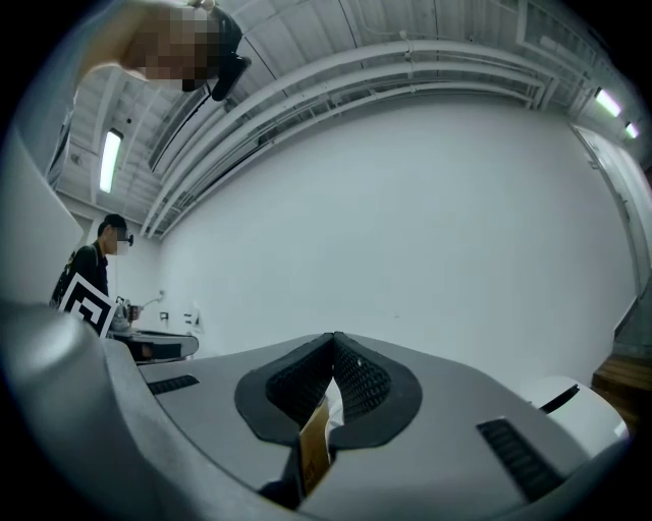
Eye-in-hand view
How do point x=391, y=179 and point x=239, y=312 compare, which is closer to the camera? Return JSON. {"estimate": "point x=391, y=179"}
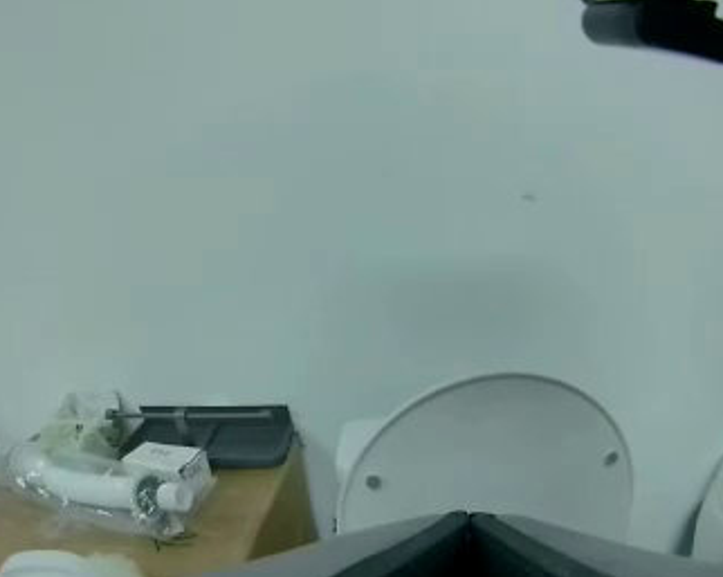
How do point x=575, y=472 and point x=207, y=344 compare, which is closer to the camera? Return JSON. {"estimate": "point x=575, y=472"}
